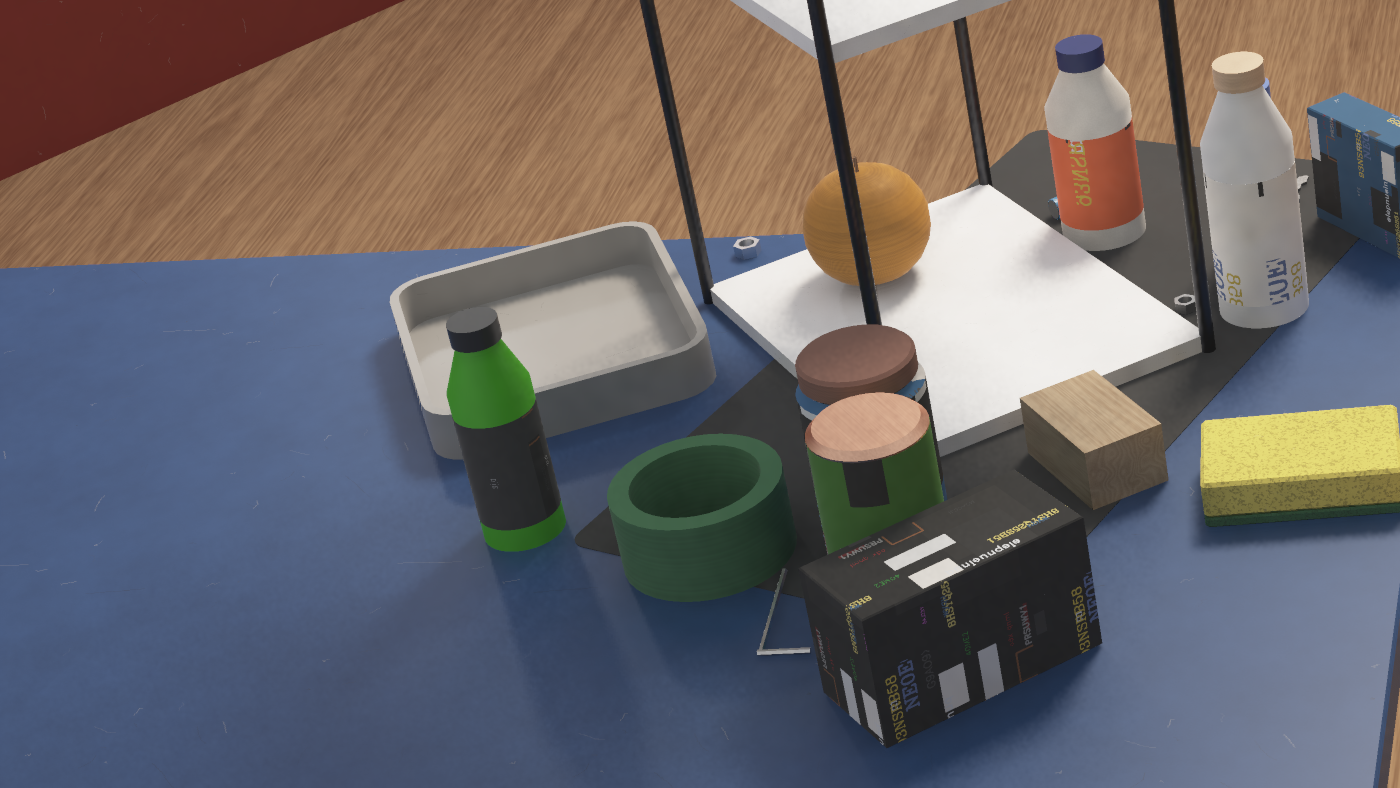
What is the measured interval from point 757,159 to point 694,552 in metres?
2.749

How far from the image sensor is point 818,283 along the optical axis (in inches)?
76.78

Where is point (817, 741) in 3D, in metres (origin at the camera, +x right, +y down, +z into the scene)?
(0.060, 0.178, 1.537)

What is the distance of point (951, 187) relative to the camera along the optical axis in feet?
13.676

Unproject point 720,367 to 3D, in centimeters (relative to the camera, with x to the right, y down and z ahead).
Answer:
(1.3, -1.7, 190.1)

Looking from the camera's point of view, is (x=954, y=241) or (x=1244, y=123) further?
(x=954, y=241)

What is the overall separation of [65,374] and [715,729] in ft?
2.301

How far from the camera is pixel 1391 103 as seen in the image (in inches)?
162.84

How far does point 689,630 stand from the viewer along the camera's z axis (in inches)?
64.89

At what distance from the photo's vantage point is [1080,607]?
154.6 cm

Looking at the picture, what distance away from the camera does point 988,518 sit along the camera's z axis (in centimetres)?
153.9

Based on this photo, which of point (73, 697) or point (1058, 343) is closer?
point (73, 697)

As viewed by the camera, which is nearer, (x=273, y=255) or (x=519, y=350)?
(x=519, y=350)

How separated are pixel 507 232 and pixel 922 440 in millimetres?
2804

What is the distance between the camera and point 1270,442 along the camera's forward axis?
165.0 cm

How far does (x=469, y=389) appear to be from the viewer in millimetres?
1707

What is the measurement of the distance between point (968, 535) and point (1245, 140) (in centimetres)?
36.7

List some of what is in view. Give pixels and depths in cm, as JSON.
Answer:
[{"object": "bottle", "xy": [1093, 149], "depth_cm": 190.3}, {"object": "nut", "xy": [747, 248], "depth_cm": 202.1}]
